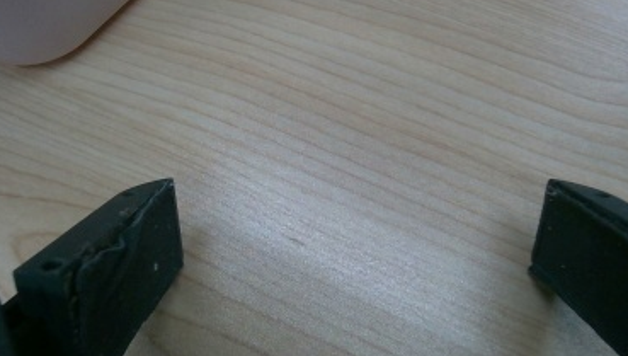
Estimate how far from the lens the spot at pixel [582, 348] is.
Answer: around 9 cm
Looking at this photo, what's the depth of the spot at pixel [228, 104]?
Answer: around 12 cm
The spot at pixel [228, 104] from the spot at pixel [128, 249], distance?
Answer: around 7 cm
